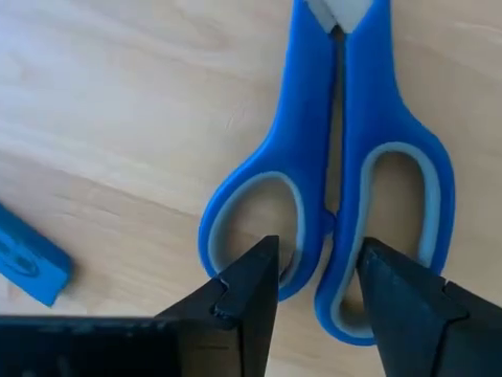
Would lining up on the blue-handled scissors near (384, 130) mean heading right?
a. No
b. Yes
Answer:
b. Yes
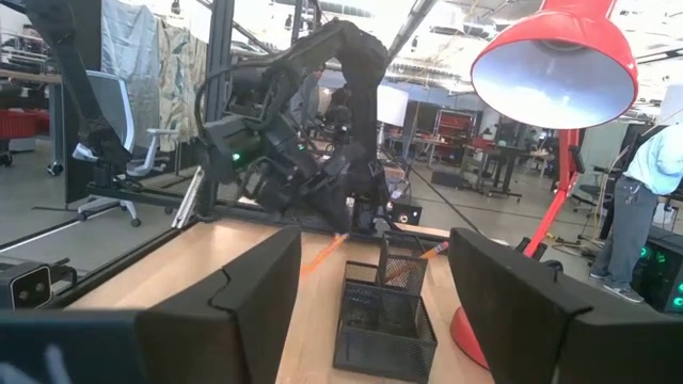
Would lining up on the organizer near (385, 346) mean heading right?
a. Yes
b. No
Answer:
a. Yes
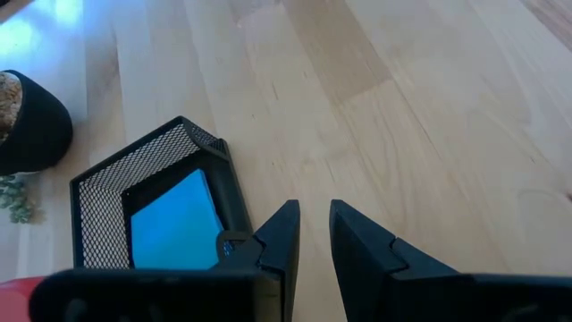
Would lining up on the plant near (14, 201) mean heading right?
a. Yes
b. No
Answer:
b. No
